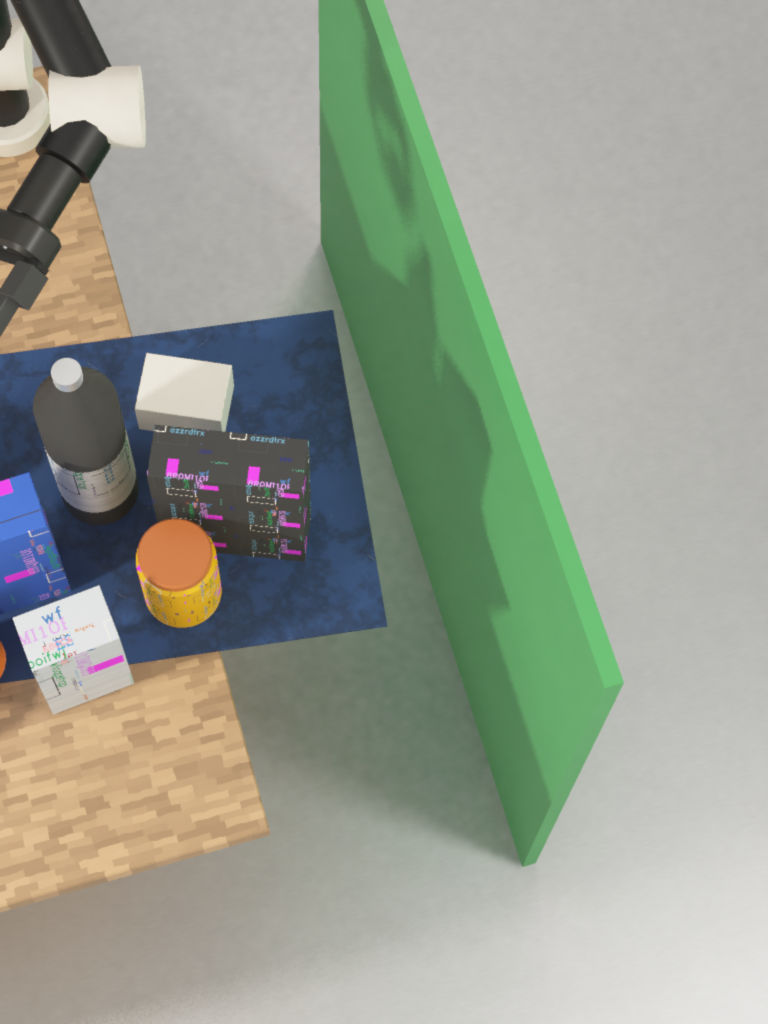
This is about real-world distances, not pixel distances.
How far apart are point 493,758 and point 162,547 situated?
2.689ft

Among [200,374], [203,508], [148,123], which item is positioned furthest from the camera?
[148,123]

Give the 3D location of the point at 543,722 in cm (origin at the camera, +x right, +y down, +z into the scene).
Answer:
(18.6, 24.5, 228.5)

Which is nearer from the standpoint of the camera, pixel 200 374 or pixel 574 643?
pixel 574 643

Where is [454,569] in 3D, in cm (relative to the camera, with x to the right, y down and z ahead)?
(9.5, 7.7, 263.5)

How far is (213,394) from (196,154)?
40.26 inches

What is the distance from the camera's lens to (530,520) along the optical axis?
205.4 centimetres

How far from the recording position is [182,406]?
2219 millimetres

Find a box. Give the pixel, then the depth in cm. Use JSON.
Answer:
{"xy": [184, 393], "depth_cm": 222.5}

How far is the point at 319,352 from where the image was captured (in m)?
2.311

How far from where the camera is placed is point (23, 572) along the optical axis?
2096 mm

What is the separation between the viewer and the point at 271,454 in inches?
79.99

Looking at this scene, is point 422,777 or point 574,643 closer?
point 574,643

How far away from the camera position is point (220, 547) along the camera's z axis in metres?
2.198

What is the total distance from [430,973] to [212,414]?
35.84 inches

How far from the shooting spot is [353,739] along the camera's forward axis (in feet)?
9.178

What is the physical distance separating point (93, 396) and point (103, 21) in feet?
4.696

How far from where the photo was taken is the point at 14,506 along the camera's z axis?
2.013m
